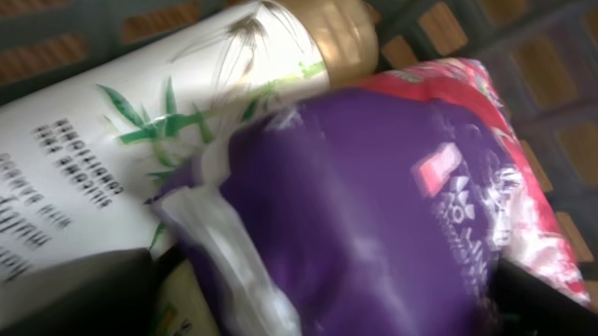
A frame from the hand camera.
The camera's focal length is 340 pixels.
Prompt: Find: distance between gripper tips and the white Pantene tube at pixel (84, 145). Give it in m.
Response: 0.064

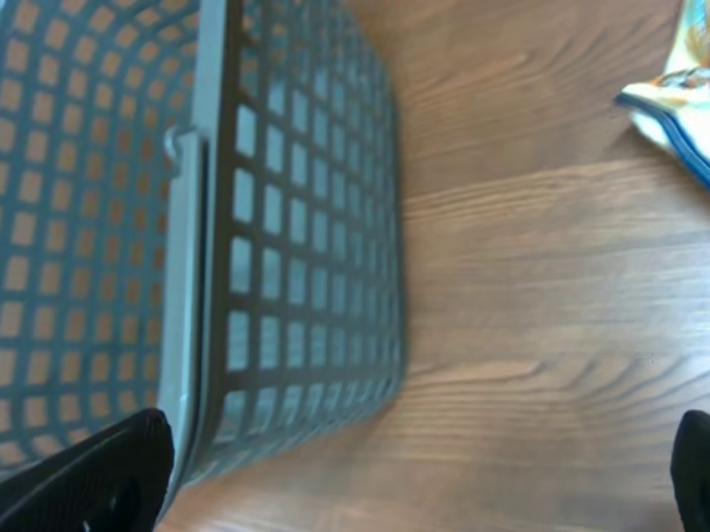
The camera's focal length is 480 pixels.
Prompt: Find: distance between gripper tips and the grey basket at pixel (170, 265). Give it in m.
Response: 0.141

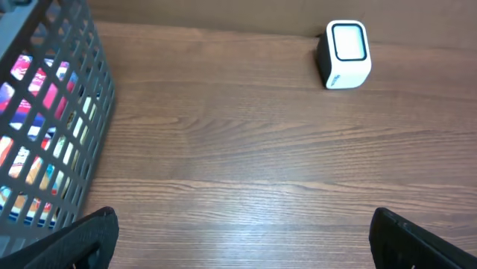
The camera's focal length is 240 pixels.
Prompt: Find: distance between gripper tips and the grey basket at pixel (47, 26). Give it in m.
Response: 0.266

